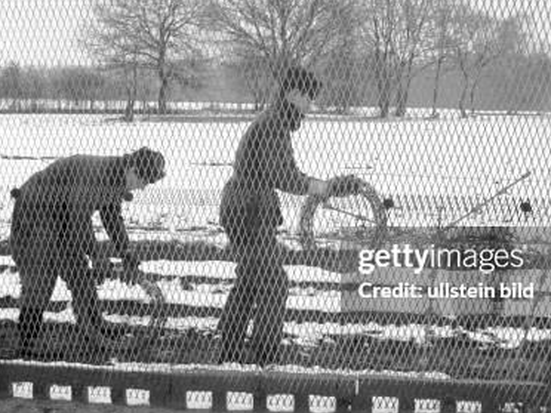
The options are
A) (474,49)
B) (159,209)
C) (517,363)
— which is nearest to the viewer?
(474,49)

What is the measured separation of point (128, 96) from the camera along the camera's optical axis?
4.11 metres

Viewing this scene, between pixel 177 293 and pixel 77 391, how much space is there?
1785 mm

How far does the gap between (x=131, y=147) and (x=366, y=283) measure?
1814 millimetres

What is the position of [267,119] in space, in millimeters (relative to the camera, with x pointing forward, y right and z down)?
(4108, -46, -490)

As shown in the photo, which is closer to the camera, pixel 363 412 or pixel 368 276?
pixel 363 412

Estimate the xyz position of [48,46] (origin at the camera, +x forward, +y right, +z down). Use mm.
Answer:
(4020, -1260, -886)

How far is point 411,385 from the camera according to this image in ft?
13.2

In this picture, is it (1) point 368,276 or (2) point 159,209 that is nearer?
(1) point 368,276

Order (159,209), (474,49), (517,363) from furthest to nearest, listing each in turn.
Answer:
(159,209), (517,363), (474,49)

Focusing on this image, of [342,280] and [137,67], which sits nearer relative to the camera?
[137,67]

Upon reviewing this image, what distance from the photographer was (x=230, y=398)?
14.1 feet

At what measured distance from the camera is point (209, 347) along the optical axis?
16.3 ft

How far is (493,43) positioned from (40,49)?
245cm

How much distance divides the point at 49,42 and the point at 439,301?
2952 millimetres

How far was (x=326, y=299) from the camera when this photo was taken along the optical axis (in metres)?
5.80

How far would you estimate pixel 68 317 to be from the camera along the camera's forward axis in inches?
215

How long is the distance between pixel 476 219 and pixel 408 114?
1.61 metres

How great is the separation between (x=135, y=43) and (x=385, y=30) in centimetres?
138

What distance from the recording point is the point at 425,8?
12.9 feet

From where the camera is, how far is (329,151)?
409cm

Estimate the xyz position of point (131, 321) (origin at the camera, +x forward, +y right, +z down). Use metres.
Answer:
(5.35, -1.05, 0.83)

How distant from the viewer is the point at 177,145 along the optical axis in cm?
410
